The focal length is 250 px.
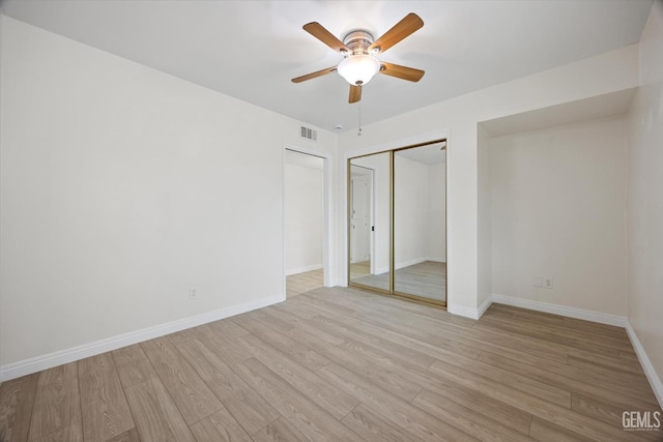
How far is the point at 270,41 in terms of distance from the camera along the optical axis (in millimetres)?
2088

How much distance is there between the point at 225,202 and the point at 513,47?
10.7 feet

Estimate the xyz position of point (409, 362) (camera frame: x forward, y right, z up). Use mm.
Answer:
(2066, 649, -1177)

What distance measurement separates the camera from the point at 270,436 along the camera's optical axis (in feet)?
4.53

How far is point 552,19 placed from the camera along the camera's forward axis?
1.83 m

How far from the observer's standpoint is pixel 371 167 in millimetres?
4195

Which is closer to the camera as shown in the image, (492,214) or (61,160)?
(61,160)

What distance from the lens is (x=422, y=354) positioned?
2.19 m

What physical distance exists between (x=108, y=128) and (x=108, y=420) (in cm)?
228

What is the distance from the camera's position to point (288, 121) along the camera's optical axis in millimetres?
3693

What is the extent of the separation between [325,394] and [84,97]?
311 cm

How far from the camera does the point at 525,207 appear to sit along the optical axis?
3293 millimetres

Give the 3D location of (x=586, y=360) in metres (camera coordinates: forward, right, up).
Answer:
(2.07, 2.13, -1.16)

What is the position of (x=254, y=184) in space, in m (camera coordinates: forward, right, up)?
(3.32, -1.03, 0.48)

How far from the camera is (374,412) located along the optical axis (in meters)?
1.55

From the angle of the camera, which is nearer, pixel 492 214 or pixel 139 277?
pixel 139 277

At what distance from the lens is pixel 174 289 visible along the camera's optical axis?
267cm

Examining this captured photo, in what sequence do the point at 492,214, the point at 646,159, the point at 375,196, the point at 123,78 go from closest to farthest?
the point at 646,159, the point at 123,78, the point at 492,214, the point at 375,196

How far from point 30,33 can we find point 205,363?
2940 mm

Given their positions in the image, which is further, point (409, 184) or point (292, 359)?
point (409, 184)

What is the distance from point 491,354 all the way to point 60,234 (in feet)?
12.4

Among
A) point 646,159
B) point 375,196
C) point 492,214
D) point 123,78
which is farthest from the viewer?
point 375,196

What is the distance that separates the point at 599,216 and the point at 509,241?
908 mm
